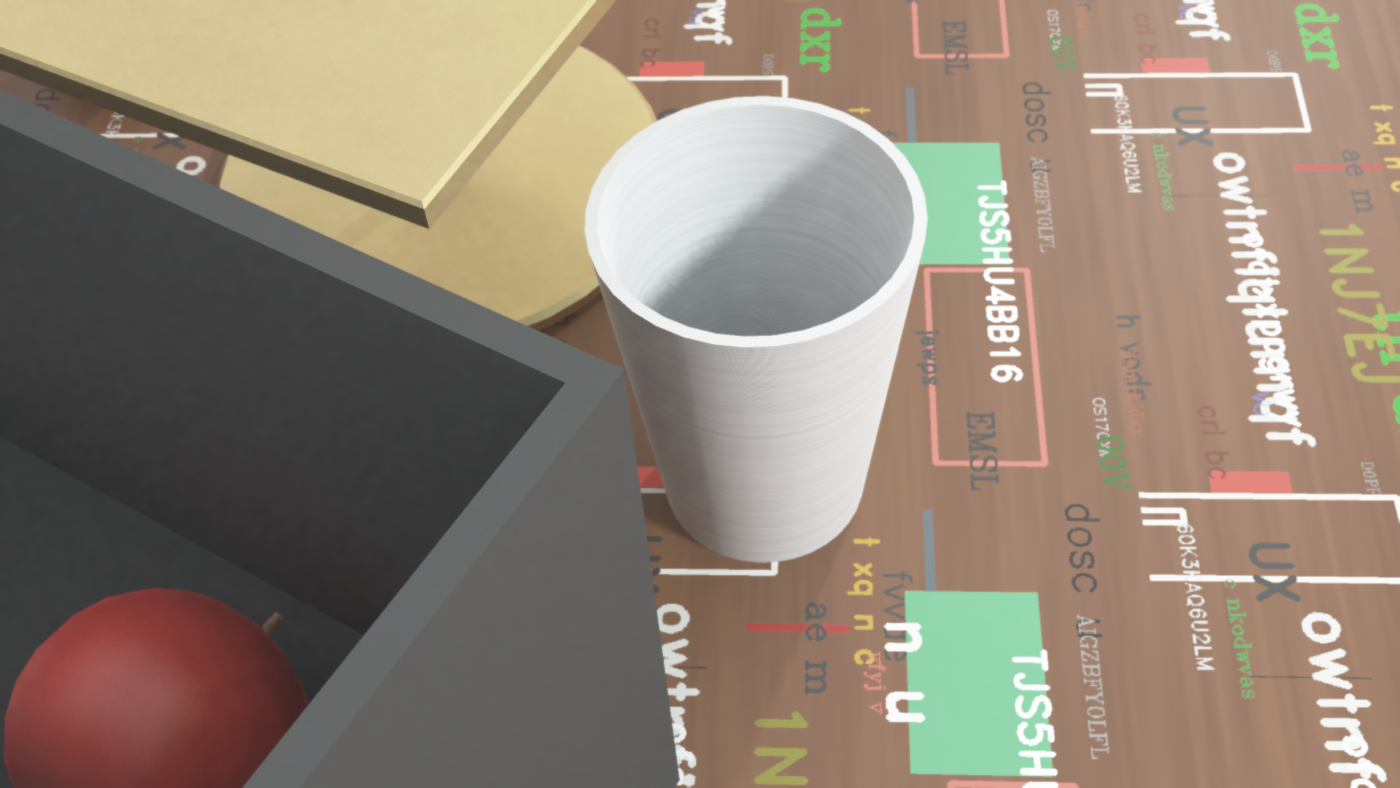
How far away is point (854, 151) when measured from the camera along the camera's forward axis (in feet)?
1.414

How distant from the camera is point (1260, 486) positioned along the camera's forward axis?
0.488 m

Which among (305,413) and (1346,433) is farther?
(1346,433)

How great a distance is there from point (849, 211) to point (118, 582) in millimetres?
228

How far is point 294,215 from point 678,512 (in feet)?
0.570

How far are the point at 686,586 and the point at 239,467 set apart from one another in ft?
0.414

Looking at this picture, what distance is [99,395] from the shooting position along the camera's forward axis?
1.453 ft

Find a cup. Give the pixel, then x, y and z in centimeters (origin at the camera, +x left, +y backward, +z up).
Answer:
[750,264], at (-1.4, -47.1, 3.5)

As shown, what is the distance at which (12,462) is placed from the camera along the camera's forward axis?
51.1 cm

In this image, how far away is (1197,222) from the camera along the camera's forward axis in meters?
0.550

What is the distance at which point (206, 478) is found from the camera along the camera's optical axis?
445 mm

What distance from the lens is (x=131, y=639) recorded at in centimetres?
39.1

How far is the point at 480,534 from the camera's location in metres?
0.288

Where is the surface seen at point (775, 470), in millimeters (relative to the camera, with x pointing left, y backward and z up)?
(-19, -435, -19)

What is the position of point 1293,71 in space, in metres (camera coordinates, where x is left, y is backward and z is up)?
(-0.203, -0.589, 0.110)

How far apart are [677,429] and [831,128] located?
0.277 feet

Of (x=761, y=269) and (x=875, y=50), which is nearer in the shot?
(x=761, y=269)

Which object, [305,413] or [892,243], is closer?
[305,413]
